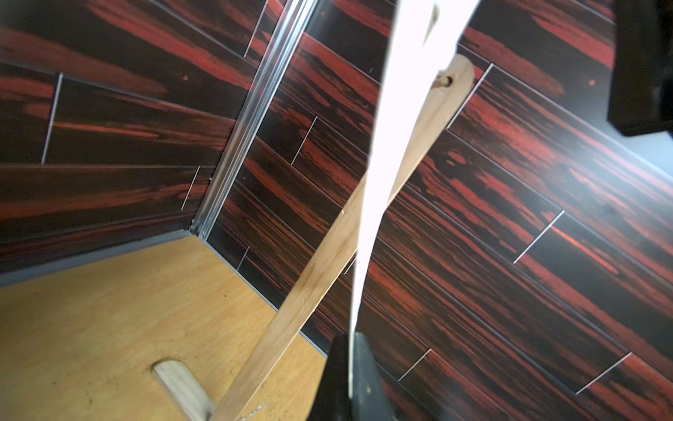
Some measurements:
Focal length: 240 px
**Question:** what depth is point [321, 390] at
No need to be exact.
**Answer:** about 65 mm

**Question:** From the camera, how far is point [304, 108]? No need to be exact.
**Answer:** about 466 mm

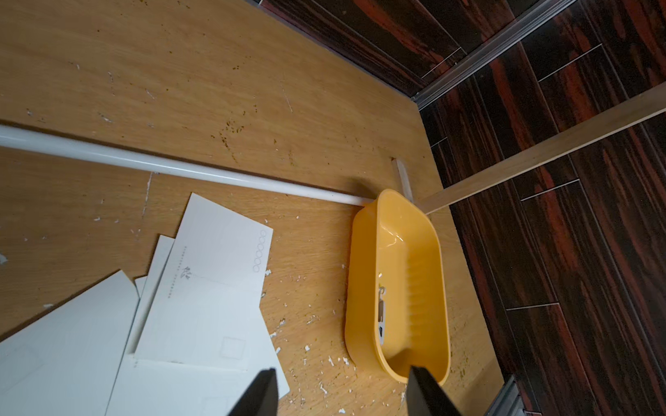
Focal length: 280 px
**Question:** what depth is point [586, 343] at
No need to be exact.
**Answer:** about 537 mm

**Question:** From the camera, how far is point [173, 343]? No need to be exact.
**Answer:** about 220 mm

